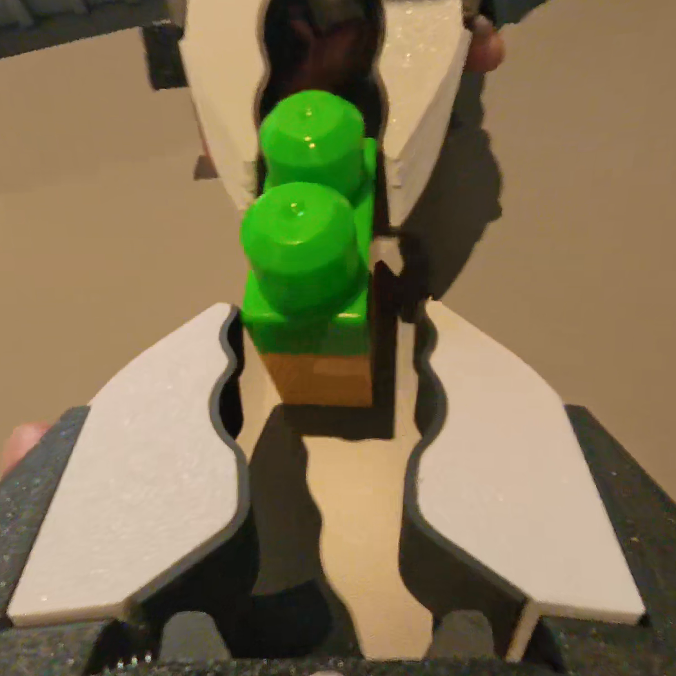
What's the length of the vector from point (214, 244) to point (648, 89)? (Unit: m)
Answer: about 0.202 meters
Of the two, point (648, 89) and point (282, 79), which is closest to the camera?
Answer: point (282, 79)
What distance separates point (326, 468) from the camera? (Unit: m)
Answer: about 0.165 meters
